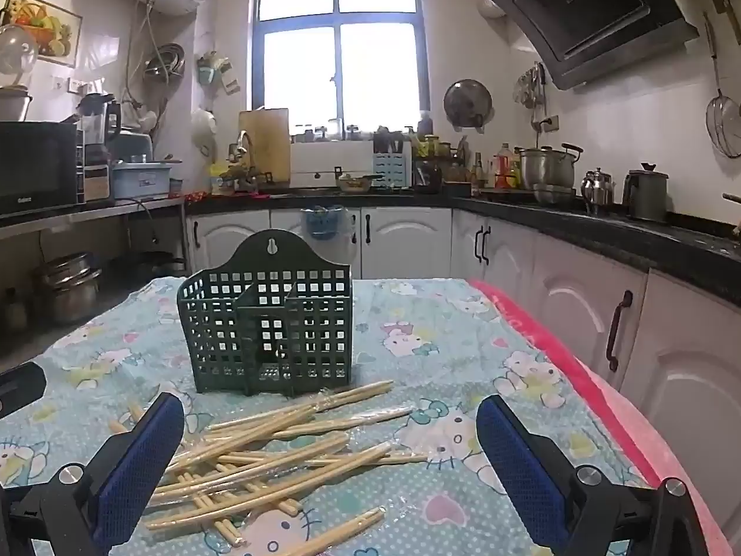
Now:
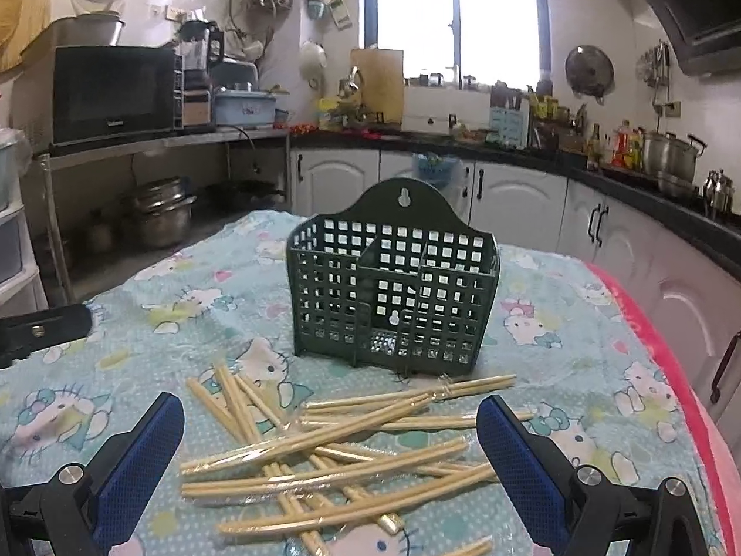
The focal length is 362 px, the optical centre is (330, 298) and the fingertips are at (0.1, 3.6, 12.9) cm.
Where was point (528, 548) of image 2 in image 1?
[420, 511]
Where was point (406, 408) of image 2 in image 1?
[293, 418]
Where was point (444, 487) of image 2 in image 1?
[329, 472]
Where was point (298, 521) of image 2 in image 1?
[210, 512]
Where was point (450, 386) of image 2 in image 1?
[331, 397]
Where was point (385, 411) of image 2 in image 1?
[273, 422]
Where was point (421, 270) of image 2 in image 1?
[292, 305]
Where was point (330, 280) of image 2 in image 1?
[217, 325]
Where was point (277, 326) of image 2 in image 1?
[180, 372]
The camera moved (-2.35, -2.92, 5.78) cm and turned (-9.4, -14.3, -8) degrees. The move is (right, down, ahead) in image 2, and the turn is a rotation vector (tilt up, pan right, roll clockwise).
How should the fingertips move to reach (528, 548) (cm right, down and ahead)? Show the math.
Match in image 1: (420, 511)
Lens distortion: too large to triangulate
Depth by eye: about 15.2 cm
Right of the camera: about 11.8 cm
Down from the camera: about 14.9 cm
Offset = (right, down, depth) - fingertips = (11.8, 14.9, 15.2) - (0.1, 3.6, 12.9) = (11.7, 11.3, 2.3) cm
Between the fingers? no
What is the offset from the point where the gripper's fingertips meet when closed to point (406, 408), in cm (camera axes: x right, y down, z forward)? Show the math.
Match in image 1: (293, 418)
Lens distortion: small
With the camera's turn undone = (293, 418) rotated by (9.4, 14.3, 8) degrees = (372, 355)
Disparity in y = 355 - 408 = -53 px
Pixels from centre = 355 - 298 = 57 px
Depth = (focal length * move down - pixels from centre * move ahead) / disparity = (362 * (-2.92) - 57 * 5.78) / (-53) = (-1057.04 - 329.46) / (-53) = -1386.5 / (-53) = 26.2 cm
Right of the camera: about 5.8 cm
Down from the camera: about 8.4 cm
Offset = (right, down, depth) - fingertips = (5.8, 8.4, 26.2) - (0.1, 3.6, 12.9) = (5.7, 4.8, 13.3) cm
Between the fingers? no
